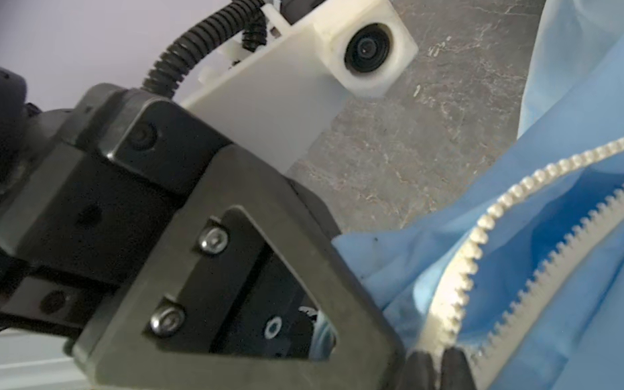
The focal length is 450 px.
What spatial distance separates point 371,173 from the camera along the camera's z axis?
0.539 meters

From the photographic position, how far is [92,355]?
14.4 centimetres

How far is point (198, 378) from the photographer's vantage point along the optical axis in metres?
0.129

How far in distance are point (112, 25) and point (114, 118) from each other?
0.515 metres

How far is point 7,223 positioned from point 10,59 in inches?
21.06

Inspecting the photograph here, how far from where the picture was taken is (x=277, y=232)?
0.130m

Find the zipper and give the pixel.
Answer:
[622, 145]

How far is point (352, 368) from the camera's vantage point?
109 millimetres

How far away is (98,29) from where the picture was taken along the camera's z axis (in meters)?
0.592

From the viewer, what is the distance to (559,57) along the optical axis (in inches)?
13.16

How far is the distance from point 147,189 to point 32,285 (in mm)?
33

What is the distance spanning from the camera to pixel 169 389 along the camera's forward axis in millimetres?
131

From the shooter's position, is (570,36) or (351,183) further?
(351,183)

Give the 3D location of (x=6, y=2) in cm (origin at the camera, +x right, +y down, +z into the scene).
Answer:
(-31.0, -19.7, 55.3)

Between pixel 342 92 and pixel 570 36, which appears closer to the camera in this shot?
pixel 342 92

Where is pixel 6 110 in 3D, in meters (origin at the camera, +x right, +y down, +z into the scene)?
(-0.099, -0.030, 0.184)

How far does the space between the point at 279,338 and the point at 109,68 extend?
55.7 cm
